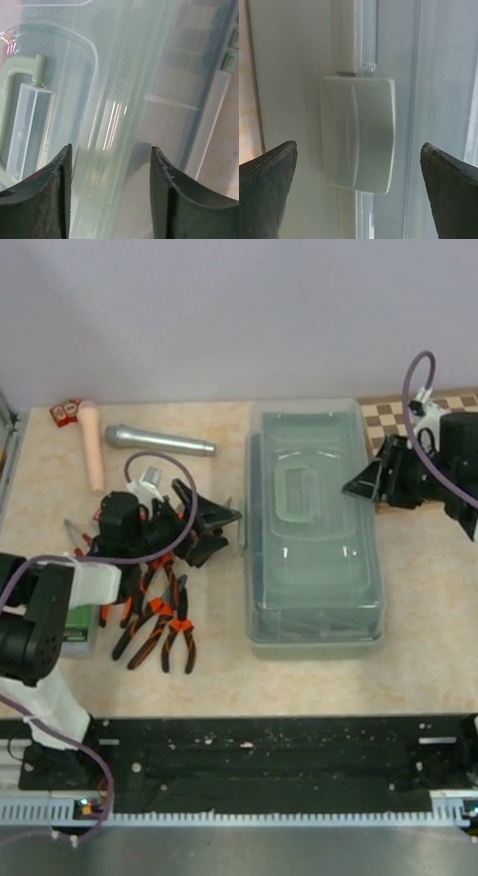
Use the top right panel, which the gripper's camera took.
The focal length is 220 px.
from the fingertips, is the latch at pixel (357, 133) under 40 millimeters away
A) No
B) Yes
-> B) Yes
